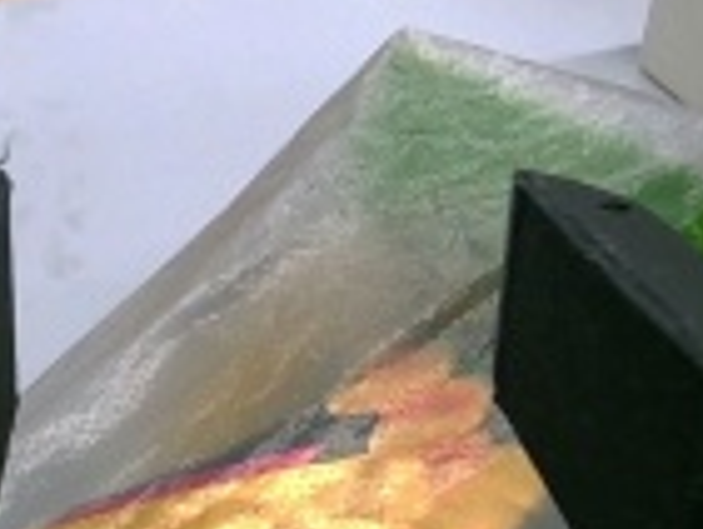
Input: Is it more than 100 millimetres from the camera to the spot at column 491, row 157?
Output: Yep.
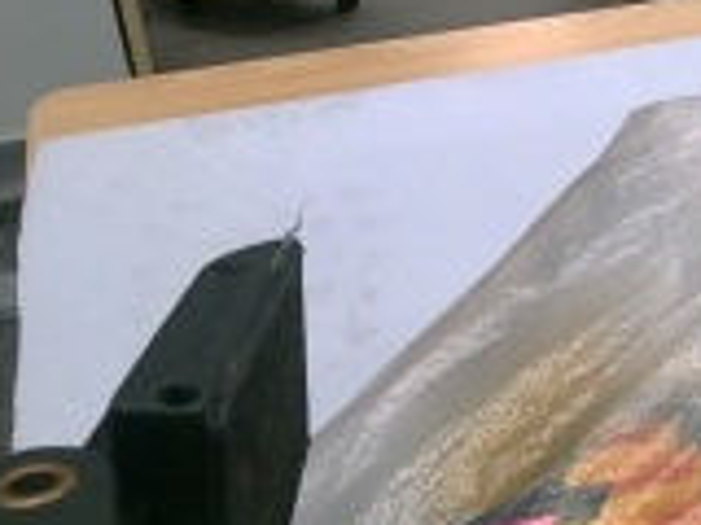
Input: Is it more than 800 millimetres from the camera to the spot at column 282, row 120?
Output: Nope.
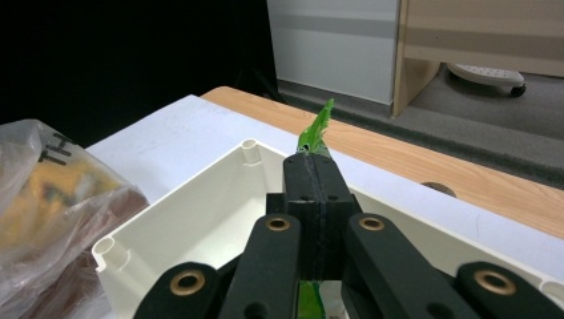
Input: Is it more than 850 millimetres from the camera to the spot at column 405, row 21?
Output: Yep.
